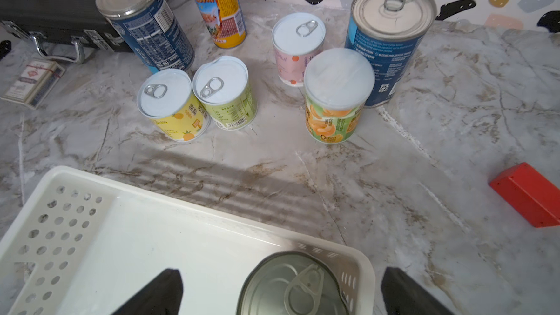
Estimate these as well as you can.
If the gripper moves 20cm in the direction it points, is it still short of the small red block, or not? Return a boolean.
False
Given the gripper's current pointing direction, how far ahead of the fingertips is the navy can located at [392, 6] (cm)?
Roughly 21.7cm
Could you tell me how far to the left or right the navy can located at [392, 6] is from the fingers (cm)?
11.8cm right
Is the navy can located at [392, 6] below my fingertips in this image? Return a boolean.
False
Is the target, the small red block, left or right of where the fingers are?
Right
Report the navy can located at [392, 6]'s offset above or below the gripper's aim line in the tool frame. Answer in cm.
12.1cm up
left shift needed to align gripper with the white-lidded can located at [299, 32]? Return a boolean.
False
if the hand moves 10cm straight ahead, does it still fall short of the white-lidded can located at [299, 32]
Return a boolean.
True
